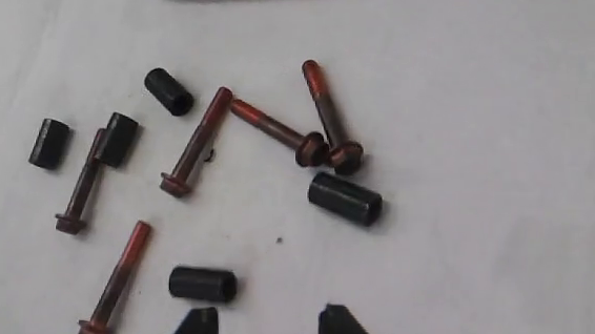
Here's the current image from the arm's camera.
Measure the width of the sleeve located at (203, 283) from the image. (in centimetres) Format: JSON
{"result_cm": 1.9}
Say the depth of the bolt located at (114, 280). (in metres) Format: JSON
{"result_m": 0.322}
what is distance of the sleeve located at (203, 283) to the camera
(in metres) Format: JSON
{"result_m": 0.287}
